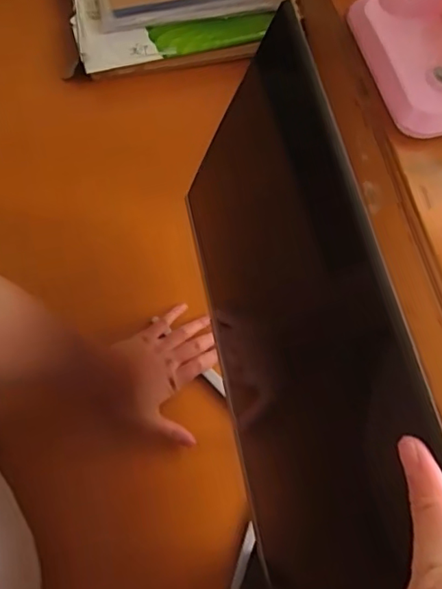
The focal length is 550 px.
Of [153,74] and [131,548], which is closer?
[131,548]

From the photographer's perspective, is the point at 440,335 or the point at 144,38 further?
the point at 144,38

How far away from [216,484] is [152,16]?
2.037ft

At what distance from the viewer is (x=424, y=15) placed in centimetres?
62.9

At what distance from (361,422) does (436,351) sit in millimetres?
110

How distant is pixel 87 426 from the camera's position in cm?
63.6

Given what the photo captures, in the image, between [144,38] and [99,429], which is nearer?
[99,429]

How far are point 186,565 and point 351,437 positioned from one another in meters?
0.215

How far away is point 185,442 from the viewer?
63.5cm

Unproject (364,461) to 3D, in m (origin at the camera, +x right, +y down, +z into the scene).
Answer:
(0.145, 0.162, 0.625)

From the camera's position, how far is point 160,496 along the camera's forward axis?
2.129ft

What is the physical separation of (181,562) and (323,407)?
216 mm

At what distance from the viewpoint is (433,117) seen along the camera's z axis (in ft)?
1.976

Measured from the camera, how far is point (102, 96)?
73.1 cm

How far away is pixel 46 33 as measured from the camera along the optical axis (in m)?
0.731

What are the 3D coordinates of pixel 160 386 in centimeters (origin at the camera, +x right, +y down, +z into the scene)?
(-7.0, 9.5, 63.4)

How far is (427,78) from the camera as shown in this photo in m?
0.606

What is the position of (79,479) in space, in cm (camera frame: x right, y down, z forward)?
(-16.1, 19.8, 65.8)

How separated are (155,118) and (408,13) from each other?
0.354 meters

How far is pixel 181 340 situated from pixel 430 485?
0.418m

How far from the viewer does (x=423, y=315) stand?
62.2 centimetres
